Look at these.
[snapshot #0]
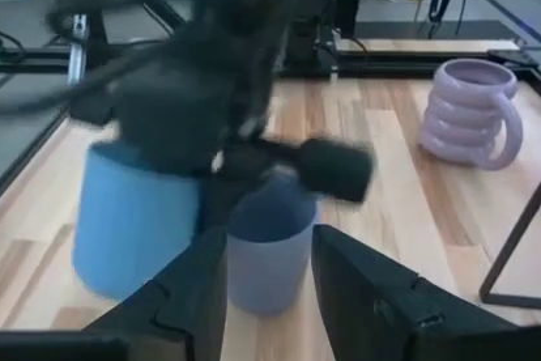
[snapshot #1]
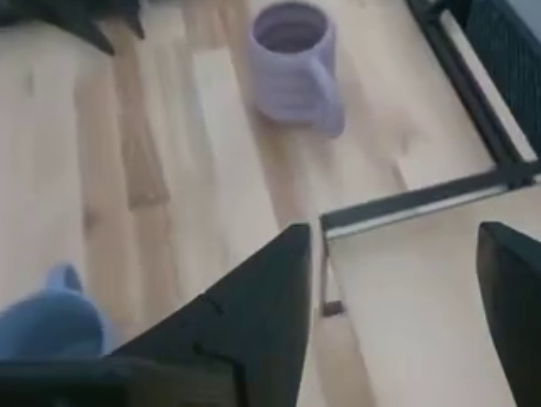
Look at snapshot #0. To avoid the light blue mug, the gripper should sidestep right.
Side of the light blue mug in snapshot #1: left.
